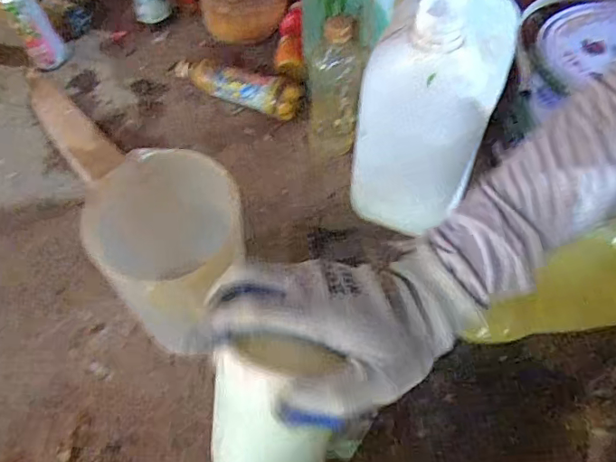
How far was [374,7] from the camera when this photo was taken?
59.7 cm

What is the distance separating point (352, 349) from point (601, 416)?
366mm

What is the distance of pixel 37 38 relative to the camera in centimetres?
77.3

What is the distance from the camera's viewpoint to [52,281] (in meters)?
0.61

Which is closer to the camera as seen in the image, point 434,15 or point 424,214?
point 434,15

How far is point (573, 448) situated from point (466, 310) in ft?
0.95

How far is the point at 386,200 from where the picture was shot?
1.942 ft

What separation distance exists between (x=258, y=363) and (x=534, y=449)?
0.37m

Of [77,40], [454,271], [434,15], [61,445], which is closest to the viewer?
[454,271]

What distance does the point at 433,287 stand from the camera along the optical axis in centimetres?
33.1

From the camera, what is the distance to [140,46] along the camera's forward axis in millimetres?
883

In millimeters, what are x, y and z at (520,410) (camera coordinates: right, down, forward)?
(204, 171, 553)

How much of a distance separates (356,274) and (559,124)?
160 mm

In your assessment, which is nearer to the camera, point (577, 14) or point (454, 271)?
point (454, 271)

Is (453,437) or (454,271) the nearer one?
(454,271)

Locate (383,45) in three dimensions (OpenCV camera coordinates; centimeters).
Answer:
(6.9, -17.3, 46.1)

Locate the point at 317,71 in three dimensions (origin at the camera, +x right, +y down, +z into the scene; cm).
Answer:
(1.1, -19.8, 60.7)

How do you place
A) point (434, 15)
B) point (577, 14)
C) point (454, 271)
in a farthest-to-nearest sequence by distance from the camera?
1. point (577, 14)
2. point (434, 15)
3. point (454, 271)

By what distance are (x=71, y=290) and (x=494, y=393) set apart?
0.48 m

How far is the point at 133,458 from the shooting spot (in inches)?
20.21

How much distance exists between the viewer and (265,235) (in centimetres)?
65.7

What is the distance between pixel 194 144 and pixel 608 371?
1.841 ft

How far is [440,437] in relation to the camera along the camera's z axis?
537mm
